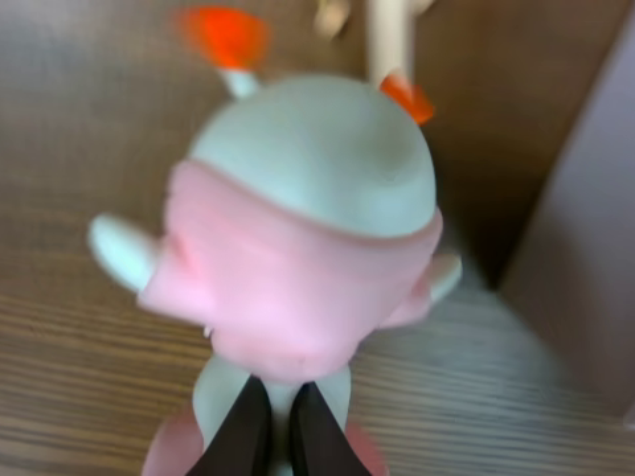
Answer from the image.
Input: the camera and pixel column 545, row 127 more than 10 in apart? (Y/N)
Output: N
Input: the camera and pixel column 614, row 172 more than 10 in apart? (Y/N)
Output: N
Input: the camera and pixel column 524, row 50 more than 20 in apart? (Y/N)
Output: N
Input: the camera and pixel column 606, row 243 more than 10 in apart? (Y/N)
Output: N
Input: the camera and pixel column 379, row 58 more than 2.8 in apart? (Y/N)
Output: Y
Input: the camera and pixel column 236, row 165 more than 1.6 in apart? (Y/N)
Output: Y
